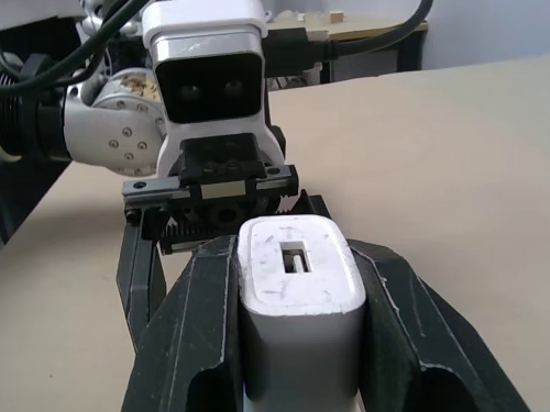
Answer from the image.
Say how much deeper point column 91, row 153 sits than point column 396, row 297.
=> 212 millimetres
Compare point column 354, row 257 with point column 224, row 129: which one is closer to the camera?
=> Point column 354, row 257
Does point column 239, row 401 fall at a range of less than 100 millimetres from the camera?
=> Yes
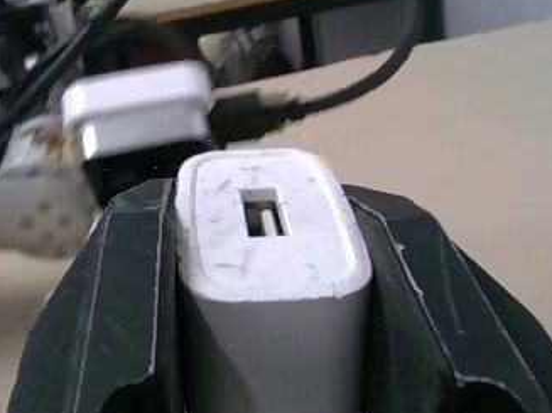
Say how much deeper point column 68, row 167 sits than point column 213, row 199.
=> 214 millimetres
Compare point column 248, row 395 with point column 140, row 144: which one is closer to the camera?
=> Point column 248, row 395
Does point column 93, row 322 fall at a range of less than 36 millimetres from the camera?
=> No
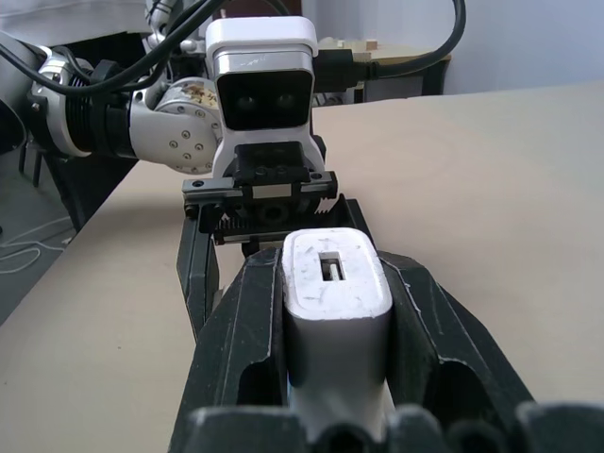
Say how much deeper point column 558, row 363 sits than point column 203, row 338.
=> 110 millimetres
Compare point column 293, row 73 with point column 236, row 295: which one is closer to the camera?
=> Point column 236, row 295
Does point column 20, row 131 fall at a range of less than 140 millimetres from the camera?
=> No
